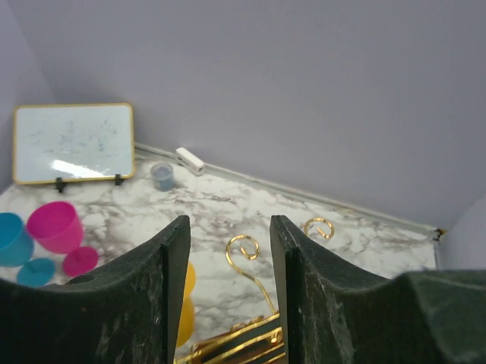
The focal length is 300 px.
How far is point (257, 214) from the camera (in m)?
0.787
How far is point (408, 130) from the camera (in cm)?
62.9
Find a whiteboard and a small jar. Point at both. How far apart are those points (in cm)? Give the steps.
Whiteboard: at (73, 143), depth ≈ 79.0 cm
Small jar: at (162, 171), depth ≈ 79.9 cm
Difference in the image plane ≈ 24.9 cm
Depth difference = 79.9 - 79.0 = 0.9 cm
Total distance = √(difference in the image plane² + depth difference²) = √(24.9² + 0.9²) = 24.9 cm
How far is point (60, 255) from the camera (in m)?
0.666
